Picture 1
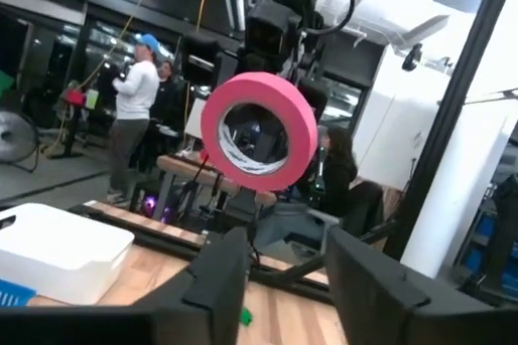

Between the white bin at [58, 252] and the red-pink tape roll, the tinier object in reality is the red-pink tape roll.
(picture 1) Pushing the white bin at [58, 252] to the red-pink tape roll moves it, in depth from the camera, closer
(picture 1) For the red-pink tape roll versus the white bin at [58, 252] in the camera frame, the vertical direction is up.
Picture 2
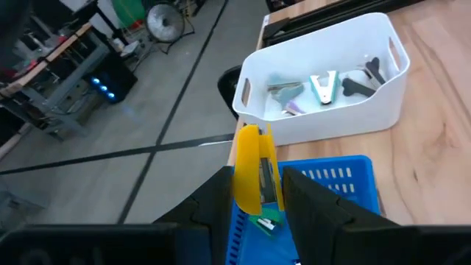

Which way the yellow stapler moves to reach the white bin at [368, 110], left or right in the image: right.
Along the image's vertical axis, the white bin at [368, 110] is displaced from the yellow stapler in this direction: up.
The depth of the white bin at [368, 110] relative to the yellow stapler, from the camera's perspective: farther.
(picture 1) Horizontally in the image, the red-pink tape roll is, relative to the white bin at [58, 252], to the right.
